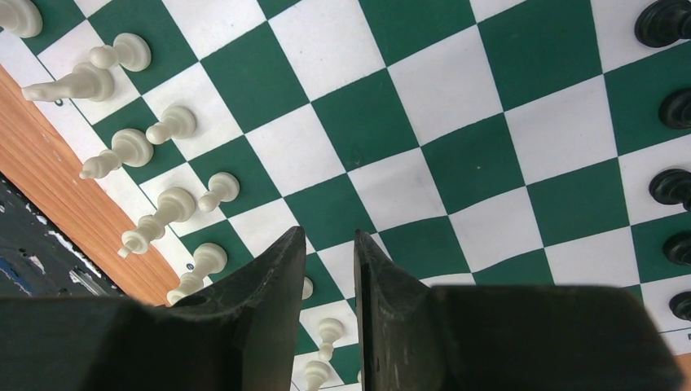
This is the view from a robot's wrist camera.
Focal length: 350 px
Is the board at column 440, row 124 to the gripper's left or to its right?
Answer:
right
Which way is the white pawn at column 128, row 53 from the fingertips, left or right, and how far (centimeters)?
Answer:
Should be 8.6 centimeters to the left.
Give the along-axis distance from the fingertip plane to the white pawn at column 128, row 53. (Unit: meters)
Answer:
Approximately 0.060 meters.
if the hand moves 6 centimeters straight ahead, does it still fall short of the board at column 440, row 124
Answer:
No.
